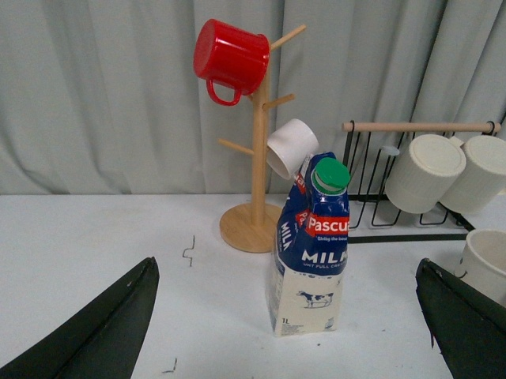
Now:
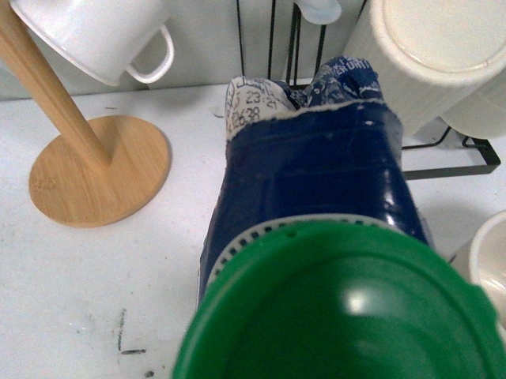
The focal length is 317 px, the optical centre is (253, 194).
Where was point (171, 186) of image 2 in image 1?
hidden
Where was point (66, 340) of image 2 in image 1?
[263, 300]
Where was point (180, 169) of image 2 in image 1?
hidden
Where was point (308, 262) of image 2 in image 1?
moved
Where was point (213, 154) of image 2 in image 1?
hidden
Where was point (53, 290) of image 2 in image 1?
[247, 279]
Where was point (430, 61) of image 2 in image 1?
[435, 167]
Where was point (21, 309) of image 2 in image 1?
[232, 287]
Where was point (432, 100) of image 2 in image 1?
[438, 184]
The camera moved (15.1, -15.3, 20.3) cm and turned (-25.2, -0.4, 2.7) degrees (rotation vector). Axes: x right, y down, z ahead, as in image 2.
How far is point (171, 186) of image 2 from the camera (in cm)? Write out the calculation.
In image 1: hidden, so can't triangulate
Depth: about 29.2 cm
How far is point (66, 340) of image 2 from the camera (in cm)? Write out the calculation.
In image 1: (263, 300)
Lens distortion: small
With the camera's turn undone = (263, 300) rotated by (25.2, 0.4, -2.7) degrees = (266, 156)
Disparity in x = 266 - 66 = 200 px
Pixels from centre = 266 - 253 = 13 px
Depth = (focal length * move right - pixels from centre * move ahead) / disparity = (317 * 15.1 - 13 * 20.3) / 200 = (4786.7 - 263.9) / 200 = 4522.8 / 200 = 22.6 cm
